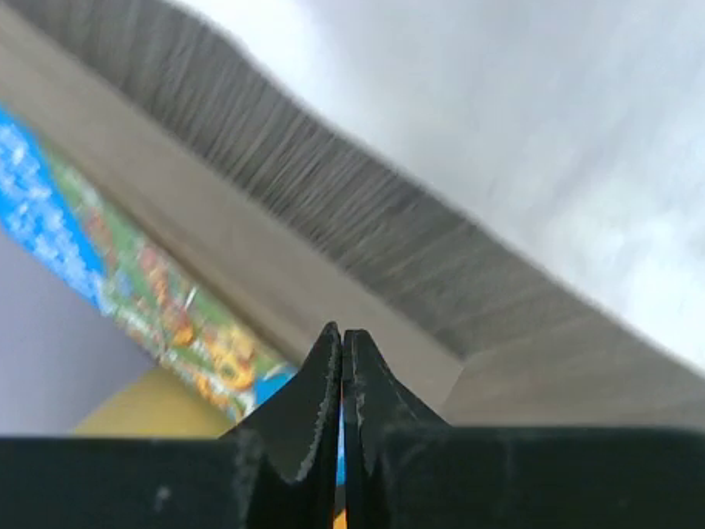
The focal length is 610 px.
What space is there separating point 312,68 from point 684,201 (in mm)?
85

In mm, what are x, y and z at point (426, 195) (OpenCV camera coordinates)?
(18, -17, 149)

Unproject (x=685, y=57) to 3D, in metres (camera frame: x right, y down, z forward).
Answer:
(0.053, -0.033, 0.095)

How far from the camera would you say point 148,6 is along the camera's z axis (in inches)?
6.28

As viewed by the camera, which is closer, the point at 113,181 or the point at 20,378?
the point at 113,181

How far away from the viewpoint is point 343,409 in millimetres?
95

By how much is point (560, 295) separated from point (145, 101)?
0.449 ft

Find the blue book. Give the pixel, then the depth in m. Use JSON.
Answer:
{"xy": [68, 225], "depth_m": 0.227}

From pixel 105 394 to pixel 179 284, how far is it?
0.713ft

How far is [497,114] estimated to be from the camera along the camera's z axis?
0.400 ft

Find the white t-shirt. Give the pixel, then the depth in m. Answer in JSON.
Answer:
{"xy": [562, 71], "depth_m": 0.108}

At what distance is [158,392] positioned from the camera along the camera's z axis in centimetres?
30.5

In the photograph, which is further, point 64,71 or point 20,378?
point 20,378

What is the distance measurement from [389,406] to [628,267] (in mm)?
68

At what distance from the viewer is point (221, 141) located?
0.182 meters

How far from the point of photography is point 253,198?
193mm

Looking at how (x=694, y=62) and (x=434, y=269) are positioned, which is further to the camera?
(x=434, y=269)

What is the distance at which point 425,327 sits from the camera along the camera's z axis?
18.8 centimetres

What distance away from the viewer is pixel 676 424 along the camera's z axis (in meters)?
0.153
